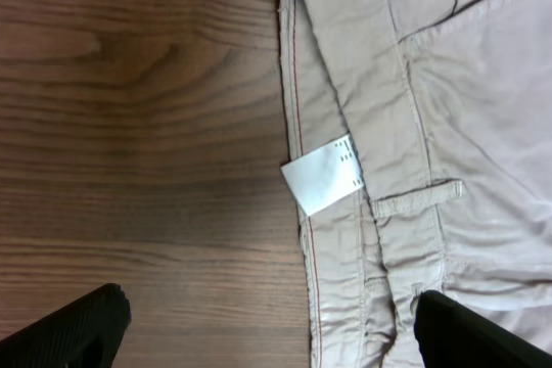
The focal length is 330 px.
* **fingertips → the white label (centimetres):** 12.3
